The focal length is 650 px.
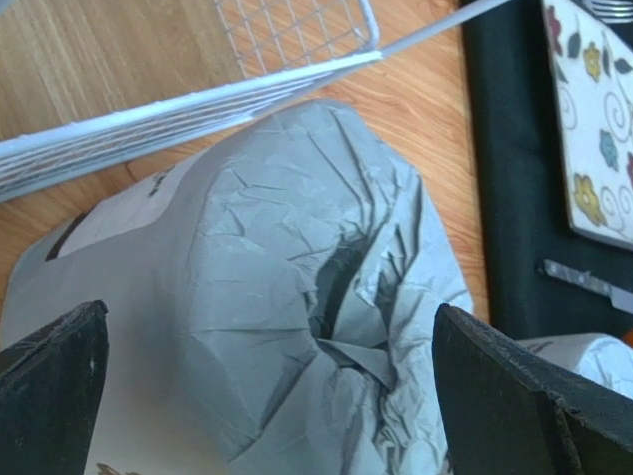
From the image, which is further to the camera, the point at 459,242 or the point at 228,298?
the point at 459,242

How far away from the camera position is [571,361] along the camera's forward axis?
256mm

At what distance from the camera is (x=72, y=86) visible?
0.230m

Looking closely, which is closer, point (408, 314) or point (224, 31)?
point (408, 314)

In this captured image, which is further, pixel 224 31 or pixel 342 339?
pixel 224 31

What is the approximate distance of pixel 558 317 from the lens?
0.476 meters

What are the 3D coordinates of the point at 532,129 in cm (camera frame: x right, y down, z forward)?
(15.9, -8.0, 49.2)

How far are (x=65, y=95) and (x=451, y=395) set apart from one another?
17.1cm

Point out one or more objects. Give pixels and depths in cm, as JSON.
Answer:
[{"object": "grey roll", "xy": [223, 251], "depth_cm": 13.9}]

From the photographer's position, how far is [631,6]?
0.681 m

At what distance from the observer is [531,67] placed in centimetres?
51.2

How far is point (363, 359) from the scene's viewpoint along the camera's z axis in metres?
0.160

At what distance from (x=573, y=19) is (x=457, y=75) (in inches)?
7.19

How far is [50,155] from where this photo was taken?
177 mm

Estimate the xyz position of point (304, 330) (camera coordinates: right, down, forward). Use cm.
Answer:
(-0.3, 2.1, 14.8)

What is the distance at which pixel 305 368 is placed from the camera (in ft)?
0.481

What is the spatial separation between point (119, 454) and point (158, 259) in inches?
2.35

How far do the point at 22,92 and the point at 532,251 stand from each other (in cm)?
35.3
